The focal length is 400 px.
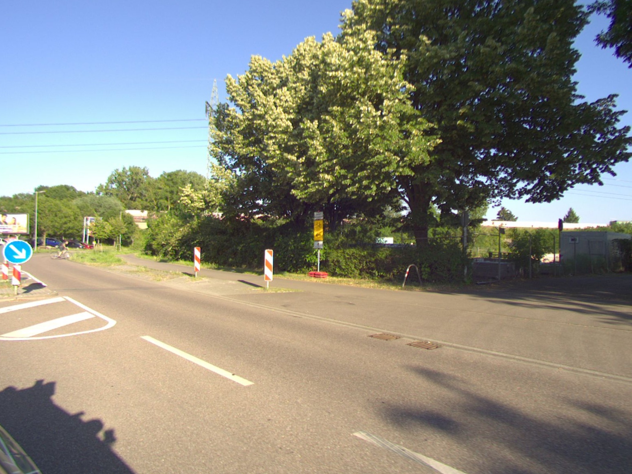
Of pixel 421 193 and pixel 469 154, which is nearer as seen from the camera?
pixel 469 154

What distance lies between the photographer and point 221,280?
16.2m

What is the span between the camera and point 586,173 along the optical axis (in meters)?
14.7

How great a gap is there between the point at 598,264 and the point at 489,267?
41.8ft

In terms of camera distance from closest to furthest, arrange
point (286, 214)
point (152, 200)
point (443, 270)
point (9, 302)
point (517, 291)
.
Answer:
point (9, 302), point (517, 291), point (443, 270), point (286, 214), point (152, 200)

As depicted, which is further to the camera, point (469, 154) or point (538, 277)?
point (538, 277)

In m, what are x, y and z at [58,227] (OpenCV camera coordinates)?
(-49.55, -1.70, 78.39)

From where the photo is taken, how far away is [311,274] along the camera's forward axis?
63.5 feet

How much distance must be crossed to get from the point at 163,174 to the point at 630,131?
7062cm

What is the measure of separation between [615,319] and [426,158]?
6.26 m

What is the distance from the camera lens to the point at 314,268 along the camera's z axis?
19.4 meters

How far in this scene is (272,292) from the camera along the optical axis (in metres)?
13.0

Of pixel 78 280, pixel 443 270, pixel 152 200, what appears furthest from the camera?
pixel 152 200

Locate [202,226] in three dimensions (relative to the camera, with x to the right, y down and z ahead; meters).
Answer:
(-7.59, -0.69, 27.10)

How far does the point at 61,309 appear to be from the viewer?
8.76 meters

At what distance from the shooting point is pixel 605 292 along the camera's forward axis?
12611 mm

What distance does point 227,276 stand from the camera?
725 inches

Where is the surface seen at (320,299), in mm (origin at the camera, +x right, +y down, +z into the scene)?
(118, 1686, 11204)

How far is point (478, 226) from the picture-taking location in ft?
50.8

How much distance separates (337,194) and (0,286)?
1107cm

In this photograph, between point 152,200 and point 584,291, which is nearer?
point 584,291

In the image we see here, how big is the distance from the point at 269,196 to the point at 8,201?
227 ft

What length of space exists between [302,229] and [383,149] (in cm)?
1001
